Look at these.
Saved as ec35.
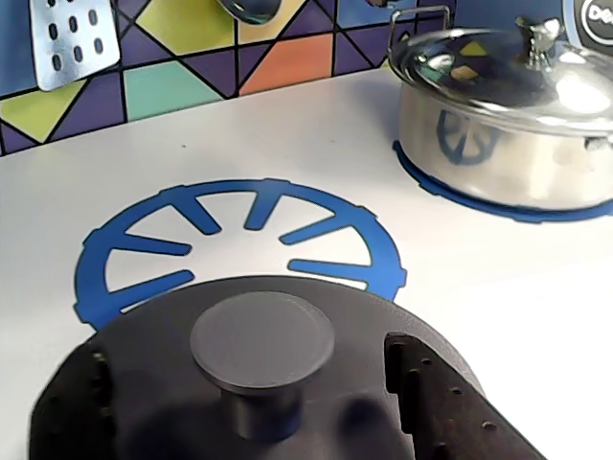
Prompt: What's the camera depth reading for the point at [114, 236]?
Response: It's about 214 millimeters away.

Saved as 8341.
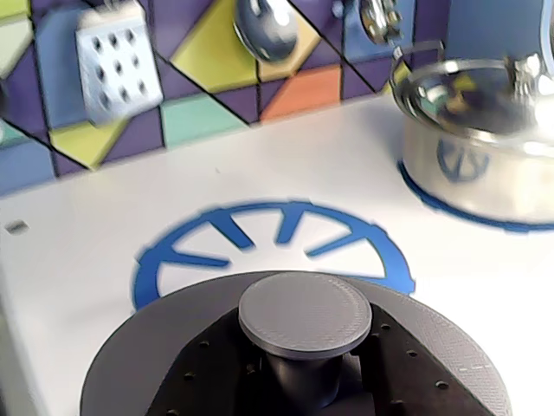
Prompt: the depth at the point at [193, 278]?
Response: That's 213 millimeters.

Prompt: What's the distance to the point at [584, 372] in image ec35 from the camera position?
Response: It's about 162 millimeters away.

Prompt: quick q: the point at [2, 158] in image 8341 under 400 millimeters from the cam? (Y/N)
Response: Y

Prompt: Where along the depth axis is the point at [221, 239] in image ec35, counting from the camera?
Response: Looks like 213 millimeters.

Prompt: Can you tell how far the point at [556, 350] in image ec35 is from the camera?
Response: It's roughly 169 millimeters from the lens.

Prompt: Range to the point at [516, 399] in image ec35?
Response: It's 153 millimeters away.

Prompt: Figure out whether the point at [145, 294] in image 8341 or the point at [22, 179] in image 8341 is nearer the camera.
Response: The point at [145, 294] in image 8341 is the nearer one.

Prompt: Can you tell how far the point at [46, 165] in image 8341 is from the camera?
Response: Roughly 281 millimeters from the viewpoint.

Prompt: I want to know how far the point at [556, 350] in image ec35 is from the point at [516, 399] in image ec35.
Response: Estimated: 24 millimeters.

